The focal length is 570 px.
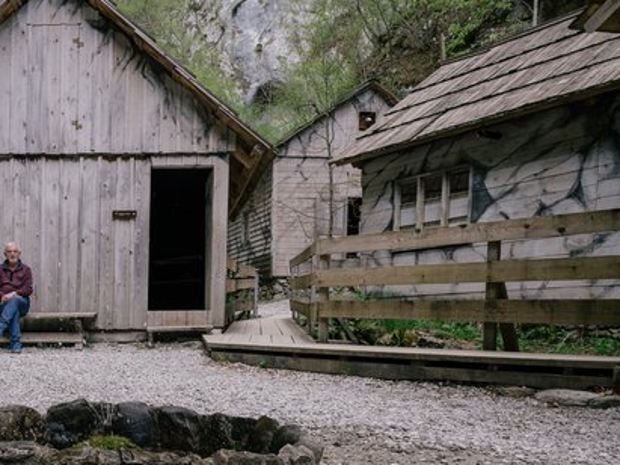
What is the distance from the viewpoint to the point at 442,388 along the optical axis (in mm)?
6122

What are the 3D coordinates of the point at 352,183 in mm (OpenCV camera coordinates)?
(1696, -2042, 23779)

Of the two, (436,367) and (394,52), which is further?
(394,52)

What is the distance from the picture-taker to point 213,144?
9687 mm

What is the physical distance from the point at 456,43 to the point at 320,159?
7.28m

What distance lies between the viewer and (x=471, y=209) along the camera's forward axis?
11.3 meters

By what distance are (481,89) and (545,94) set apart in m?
2.22

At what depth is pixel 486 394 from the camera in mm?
5820

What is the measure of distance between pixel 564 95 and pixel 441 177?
3.37m

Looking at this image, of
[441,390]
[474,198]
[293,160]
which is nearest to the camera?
[441,390]

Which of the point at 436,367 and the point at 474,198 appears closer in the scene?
the point at 436,367

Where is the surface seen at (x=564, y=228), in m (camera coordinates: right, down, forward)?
(2.52, -0.05, 5.96)

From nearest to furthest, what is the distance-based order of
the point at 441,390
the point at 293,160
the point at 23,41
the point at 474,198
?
1. the point at 441,390
2. the point at 23,41
3. the point at 474,198
4. the point at 293,160

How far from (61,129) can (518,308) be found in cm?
758

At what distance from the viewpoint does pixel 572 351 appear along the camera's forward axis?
28.7 ft

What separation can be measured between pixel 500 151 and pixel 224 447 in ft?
28.2

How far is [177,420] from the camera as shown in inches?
147

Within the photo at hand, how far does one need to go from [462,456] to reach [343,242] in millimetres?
4052

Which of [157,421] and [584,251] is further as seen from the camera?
[584,251]

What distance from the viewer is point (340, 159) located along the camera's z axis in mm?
13116

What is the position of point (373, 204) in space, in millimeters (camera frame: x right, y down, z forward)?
(1441, -661, 13455)

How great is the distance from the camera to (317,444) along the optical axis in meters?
3.46

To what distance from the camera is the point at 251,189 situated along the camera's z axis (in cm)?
1245
